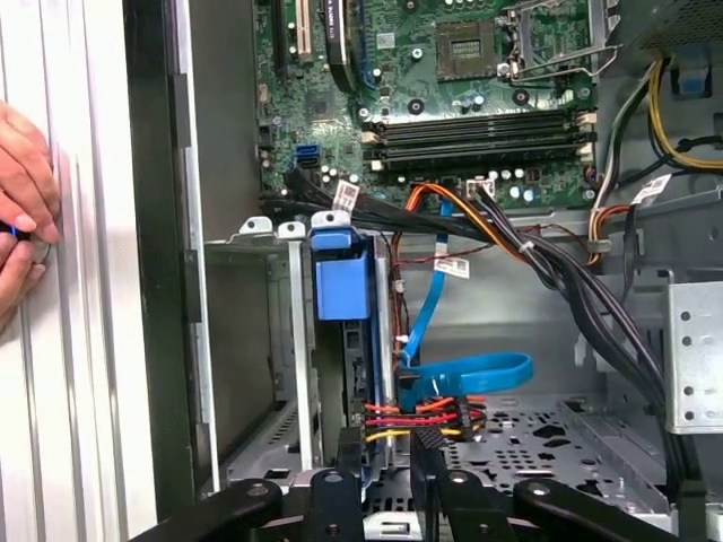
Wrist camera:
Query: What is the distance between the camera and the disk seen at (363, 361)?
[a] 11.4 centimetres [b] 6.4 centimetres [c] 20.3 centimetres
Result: [c] 20.3 centimetres
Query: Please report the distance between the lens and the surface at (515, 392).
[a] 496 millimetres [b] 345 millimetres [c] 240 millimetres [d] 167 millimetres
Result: [b] 345 millimetres
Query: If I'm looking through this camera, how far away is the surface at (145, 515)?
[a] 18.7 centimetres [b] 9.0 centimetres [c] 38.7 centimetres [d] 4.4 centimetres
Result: [c] 38.7 centimetres
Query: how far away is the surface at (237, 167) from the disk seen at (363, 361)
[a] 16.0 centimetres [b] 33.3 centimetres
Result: [a] 16.0 centimetres
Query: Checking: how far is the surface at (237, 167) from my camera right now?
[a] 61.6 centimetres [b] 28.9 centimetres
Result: [b] 28.9 centimetres
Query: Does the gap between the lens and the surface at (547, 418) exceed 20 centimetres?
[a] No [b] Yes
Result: [b] Yes
